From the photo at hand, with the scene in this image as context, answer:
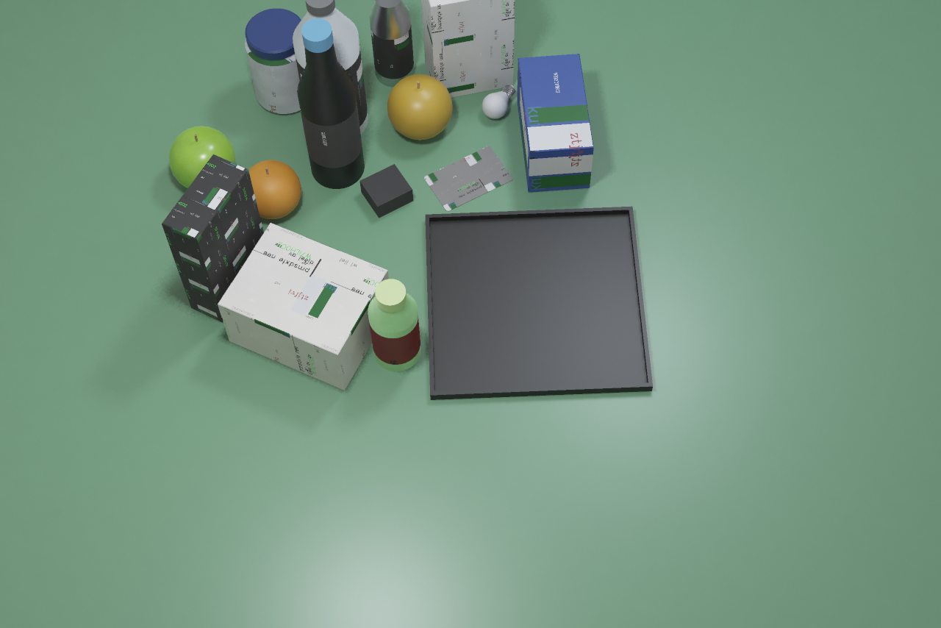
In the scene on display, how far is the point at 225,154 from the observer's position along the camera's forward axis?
1.586 m

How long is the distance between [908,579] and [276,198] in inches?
29.47

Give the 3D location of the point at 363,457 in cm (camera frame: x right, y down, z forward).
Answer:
(-10.7, 14.4, 146.1)

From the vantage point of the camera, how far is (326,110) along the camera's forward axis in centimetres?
150.4

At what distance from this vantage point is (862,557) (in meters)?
1.402

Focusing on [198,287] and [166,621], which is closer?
[166,621]

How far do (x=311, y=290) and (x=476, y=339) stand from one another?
182 mm

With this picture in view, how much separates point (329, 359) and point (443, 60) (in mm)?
388

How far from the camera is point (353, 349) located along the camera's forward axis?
4.832 feet

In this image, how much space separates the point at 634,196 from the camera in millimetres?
1615

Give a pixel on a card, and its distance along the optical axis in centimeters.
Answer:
(468, 178), 162.9 centimeters

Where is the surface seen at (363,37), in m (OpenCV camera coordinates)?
(-0.127, -0.329, 1.734)

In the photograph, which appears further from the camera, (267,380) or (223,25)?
(223,25)

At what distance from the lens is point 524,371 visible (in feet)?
4.935

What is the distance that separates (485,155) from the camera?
1.644 m

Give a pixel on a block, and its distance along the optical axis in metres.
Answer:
[387,190], 1.596 metres

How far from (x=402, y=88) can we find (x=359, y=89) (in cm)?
4.9

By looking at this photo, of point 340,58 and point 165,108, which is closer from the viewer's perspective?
point 340,58

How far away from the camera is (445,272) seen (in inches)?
61.62
